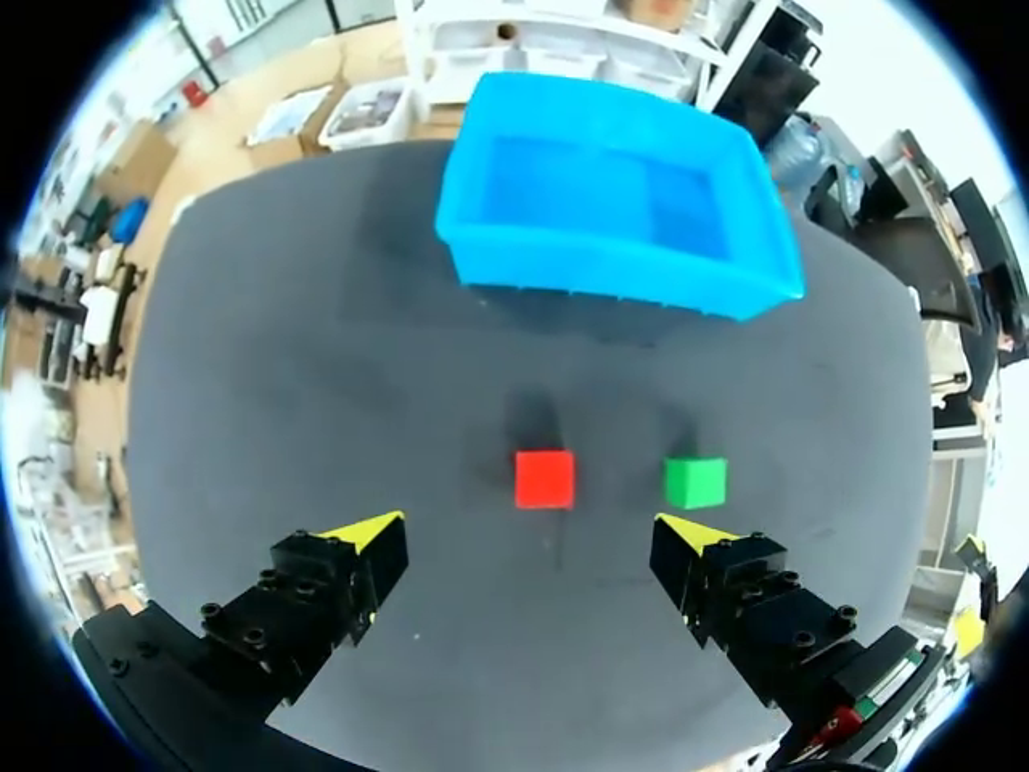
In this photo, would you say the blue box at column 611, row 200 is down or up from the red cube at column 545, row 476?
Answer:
up
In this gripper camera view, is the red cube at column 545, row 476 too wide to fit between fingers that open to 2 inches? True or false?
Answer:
false
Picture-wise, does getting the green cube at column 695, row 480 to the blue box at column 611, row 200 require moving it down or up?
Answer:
up
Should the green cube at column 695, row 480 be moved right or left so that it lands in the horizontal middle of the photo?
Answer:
left
